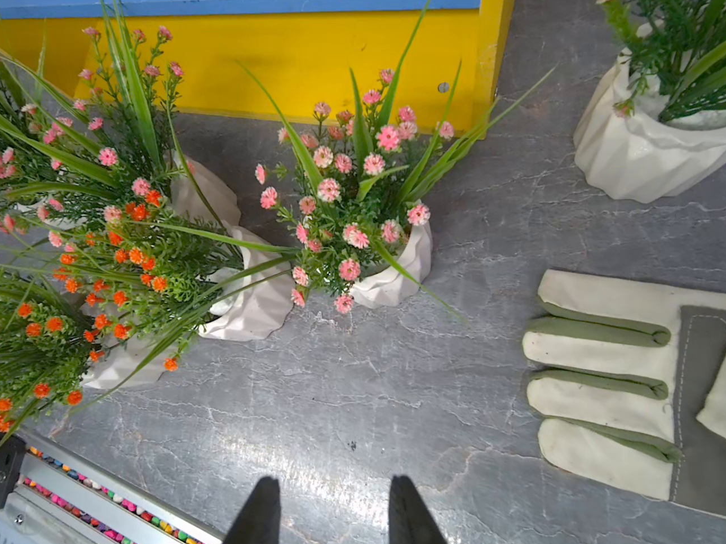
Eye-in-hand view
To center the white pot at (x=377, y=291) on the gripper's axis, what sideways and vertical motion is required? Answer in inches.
1.2 right; 1.3 down
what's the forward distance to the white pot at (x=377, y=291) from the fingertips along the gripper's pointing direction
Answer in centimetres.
17.1
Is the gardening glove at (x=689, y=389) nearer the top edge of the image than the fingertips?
yes
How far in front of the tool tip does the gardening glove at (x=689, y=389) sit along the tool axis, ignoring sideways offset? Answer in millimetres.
134
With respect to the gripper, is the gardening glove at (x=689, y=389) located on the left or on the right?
right
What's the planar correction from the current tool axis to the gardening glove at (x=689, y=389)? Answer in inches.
9.3 right; 3.2 down
